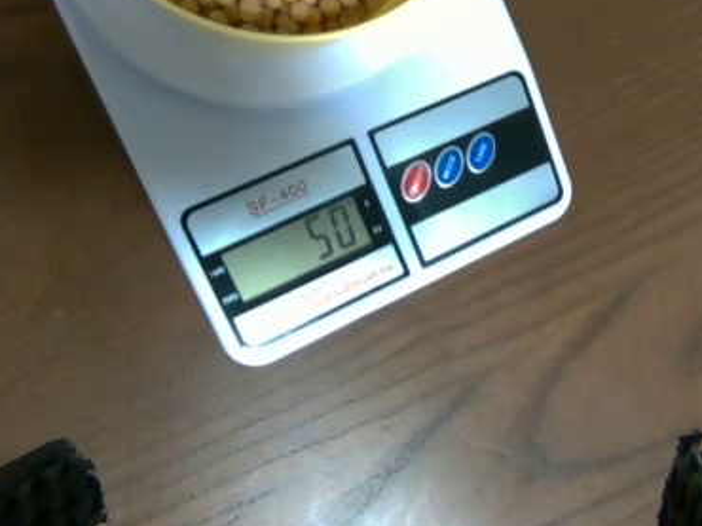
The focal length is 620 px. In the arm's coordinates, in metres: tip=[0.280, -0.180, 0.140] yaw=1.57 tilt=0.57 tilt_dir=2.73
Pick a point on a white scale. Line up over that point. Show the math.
White scale: at (331, 200)
Spot straight below the gripper: (286, 378)
Offset right in the picture ≈ 0.013 m
Offset up in the picture ≈ 0.066 m
Picture right, in the arm's axes = (cos(yaw), sin(yaw)) = (cos(1.57), sin(1.57)) = (0.001, 1.000)
Picture up, in the arm's axes = (-sin(yaw), cos(yaw)) = (-1.000, 0.001)
Move = offset right · picture right + offset up · picture up = 0.013 · (0.001, 1.000) + 0.066 · (-1.000, 0.001) = (-0.066, 0.013) m
New position = tip + move = (0.280, -0.180) + (-0.066, 0.013) = (0.214, -0.167) m
Distance to move = √((-0.066)² + 0.013²) = 0.067 m
Lined up to begin with (within 0.02 m)? 0.067 ≥ 0.02, so no
